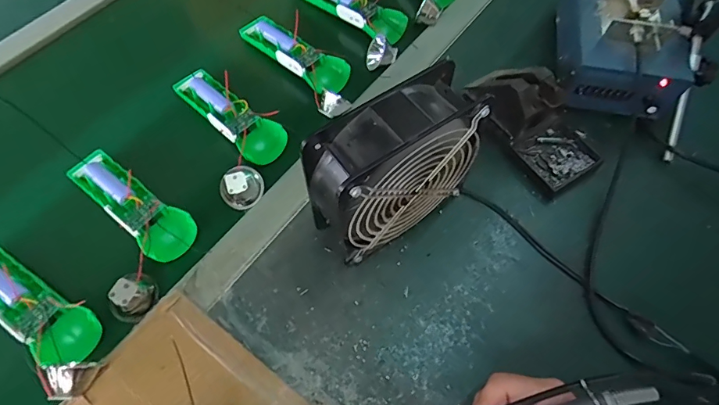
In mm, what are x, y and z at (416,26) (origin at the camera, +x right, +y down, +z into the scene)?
(68, -212, 538)

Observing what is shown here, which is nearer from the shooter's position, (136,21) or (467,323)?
(467,323)

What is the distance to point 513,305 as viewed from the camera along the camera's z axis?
0.398m

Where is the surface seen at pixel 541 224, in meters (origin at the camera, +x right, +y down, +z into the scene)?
(0.175, 0.021, 0.428)

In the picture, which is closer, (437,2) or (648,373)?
(648,373)

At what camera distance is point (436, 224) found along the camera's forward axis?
1.441ft

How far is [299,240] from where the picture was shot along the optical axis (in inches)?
17.08

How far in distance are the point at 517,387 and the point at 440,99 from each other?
21.6 centimetres

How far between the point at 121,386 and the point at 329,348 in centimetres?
17.0

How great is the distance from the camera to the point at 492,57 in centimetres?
58.0

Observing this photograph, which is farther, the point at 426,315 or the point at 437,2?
the point at 437,2

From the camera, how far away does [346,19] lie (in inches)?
21.13

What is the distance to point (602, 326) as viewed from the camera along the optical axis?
1.262 feet

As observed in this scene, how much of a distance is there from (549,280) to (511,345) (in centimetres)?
7.1

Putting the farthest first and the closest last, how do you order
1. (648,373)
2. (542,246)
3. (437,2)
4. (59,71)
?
(59,71) → (437,2) → (542,246) → (648,373)

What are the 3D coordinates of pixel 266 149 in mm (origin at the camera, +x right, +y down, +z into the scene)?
(-98, -56, 473)

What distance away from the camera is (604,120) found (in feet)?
1.500

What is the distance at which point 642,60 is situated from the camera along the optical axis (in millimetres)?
390

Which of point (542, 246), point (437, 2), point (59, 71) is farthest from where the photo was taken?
point (59, 71)

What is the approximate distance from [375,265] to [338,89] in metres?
0.212

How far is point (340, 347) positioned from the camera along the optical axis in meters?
0.385

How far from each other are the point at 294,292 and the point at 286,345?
48 millimetres

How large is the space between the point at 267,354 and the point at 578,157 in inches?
13.90
